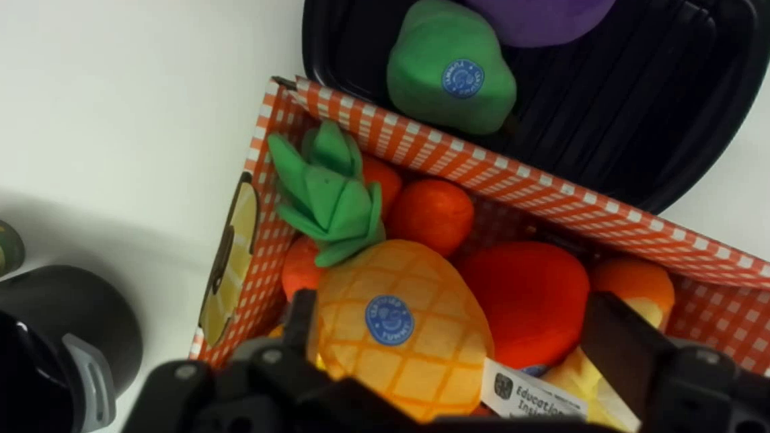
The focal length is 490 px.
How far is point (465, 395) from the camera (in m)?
0.21
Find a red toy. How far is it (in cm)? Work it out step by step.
Pixel: (526, 302)
Edges: (511, 243), (559, 360)
Size in the image = √((559 - 511)² + (360 - 243)²) = 126 px
True size ≈ 6.7 cm
Distance from the camera = focal length × true size / size in the image = 490 × 6.7 / 126 = 26.1 cm
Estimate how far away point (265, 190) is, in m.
0.25
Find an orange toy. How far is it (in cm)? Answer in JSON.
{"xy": [408, 329], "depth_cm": 21.2}
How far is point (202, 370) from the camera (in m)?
0.11
